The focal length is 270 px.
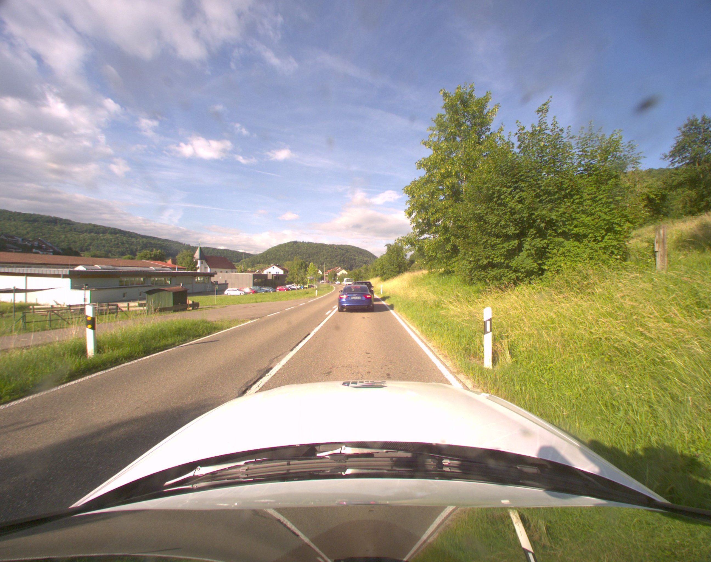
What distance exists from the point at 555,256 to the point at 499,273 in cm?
210

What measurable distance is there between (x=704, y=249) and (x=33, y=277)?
214 feet

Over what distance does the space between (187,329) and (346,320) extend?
5.28 metres

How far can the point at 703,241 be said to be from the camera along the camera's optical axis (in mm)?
8821

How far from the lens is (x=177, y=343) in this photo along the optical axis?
6.73 m

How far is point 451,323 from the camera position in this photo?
331 inches

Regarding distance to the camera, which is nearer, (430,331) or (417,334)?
(430,331)

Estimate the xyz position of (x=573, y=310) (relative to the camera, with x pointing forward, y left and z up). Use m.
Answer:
(5.71, -4.57, -0.65)

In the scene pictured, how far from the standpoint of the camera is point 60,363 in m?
4.54

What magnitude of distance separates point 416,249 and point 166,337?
686 inches

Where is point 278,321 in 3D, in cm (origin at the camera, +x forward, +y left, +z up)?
(1036, 319, -161)

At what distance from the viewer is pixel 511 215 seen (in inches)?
507

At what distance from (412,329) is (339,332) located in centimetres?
230

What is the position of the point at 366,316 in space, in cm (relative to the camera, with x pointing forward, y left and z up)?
(1160, -27, -159)

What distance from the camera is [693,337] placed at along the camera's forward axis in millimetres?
3147

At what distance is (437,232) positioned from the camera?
803 inches

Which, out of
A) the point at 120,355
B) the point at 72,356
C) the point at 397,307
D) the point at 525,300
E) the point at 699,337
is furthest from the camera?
the point at 397,307

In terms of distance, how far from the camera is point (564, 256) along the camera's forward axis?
1065 cm

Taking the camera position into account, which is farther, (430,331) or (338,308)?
(338,308)

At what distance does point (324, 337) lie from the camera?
24.1 ft

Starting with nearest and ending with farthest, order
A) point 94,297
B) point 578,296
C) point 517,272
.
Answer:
point 578,296 → point 517,272 → point 94,297

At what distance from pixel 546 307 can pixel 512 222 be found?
6175 mm

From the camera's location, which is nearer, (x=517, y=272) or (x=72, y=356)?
(x=72, y=356)
